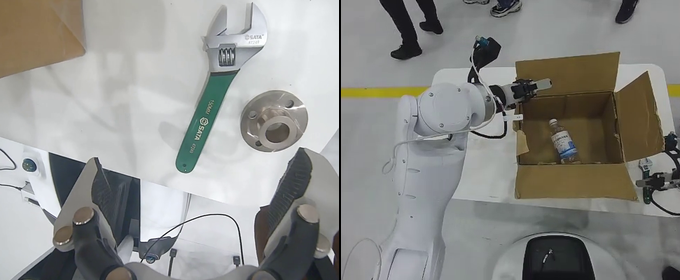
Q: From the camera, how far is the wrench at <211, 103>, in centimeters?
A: 16.5
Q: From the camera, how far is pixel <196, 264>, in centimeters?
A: 136.4
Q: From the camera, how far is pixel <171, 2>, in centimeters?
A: 14.5
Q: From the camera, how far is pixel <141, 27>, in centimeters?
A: 15.9
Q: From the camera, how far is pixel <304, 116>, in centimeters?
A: 15.0
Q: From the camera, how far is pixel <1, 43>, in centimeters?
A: 10.9
